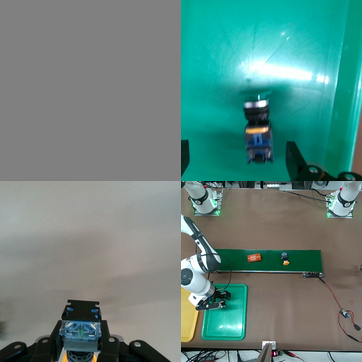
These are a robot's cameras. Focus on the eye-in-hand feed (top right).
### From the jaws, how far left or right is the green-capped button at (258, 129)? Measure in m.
0.019 metres right, more or less.

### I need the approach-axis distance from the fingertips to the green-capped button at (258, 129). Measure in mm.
21 millimetres ahead.

